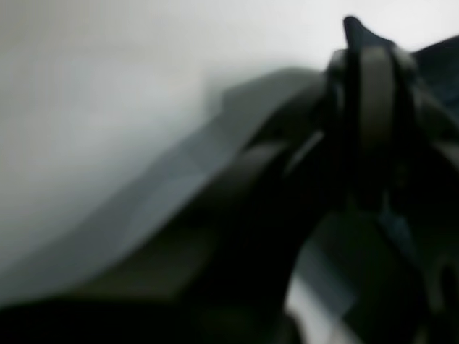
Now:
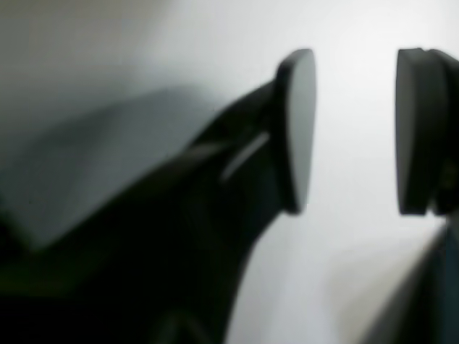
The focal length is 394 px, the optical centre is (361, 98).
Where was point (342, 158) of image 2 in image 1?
hidden
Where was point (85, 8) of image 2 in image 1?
out of view
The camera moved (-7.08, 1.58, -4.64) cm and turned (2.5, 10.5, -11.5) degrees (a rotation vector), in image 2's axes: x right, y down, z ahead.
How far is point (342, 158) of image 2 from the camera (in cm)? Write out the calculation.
In image 1: hidden, so can't triangulate
Depth by eye: about 16.2 cm
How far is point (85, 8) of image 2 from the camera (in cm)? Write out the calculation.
In image 1: out of view, so can't triangulate
Depth by eye: about 11.3 cm
